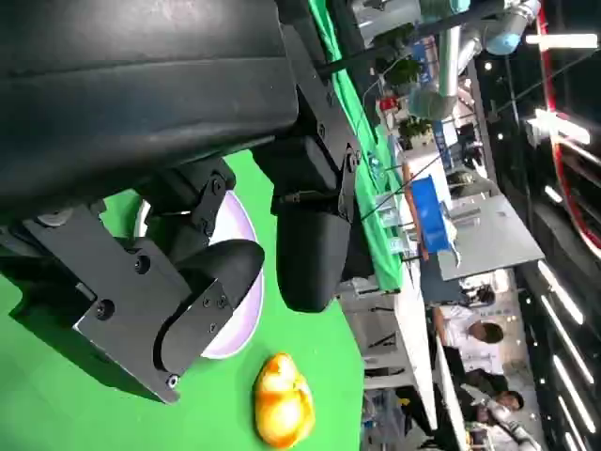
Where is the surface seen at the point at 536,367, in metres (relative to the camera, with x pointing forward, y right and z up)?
(4.574, 2.890, -1.770)

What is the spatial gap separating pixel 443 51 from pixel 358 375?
1236 millimetres

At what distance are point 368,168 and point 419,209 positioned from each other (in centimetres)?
20.2

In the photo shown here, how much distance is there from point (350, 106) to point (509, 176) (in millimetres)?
5037

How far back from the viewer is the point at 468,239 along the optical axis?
155.5cm

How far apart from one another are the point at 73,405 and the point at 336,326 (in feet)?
1.783

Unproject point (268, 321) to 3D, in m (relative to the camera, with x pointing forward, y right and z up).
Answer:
(0.491, -0.049, -0.126)

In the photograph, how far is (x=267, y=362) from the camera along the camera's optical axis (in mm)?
454

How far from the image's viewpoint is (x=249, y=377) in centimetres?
41.8

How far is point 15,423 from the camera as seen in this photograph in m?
0.205

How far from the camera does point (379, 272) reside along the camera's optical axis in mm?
1126

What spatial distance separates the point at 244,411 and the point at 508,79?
5.613 m

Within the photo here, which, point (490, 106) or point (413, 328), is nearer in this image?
point (413, 328)

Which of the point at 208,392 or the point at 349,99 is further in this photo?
the point at 349,99

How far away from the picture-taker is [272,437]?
0.398 meters

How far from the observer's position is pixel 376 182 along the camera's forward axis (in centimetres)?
117.6

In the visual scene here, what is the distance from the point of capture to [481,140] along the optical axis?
16.777ft

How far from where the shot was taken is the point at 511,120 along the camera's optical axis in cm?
495.1

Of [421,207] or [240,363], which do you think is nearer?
[240,363]

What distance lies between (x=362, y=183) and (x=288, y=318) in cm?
58.3

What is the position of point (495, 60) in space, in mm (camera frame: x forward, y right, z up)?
(4776, 2476, 2179)

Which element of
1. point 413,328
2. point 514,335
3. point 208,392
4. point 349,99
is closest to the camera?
point 208,392

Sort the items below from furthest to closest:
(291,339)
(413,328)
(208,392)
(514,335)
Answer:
(514,335), (413,328), (291,339), (208,392)
